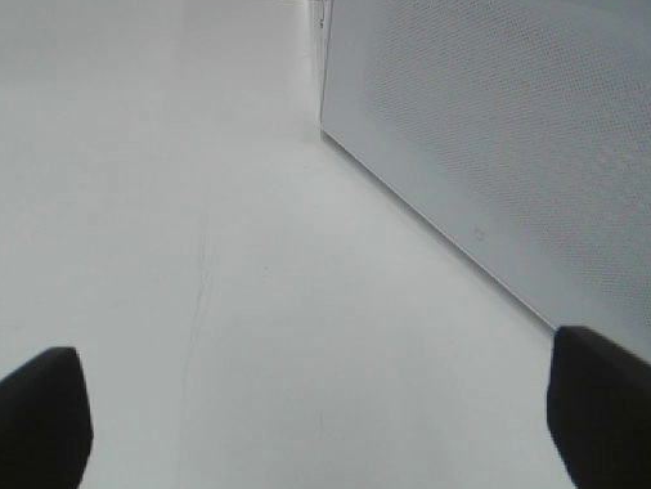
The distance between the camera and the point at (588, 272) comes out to 37.7cm.
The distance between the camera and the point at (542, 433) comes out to 38.4cm.
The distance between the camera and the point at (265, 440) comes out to 37.1cm.
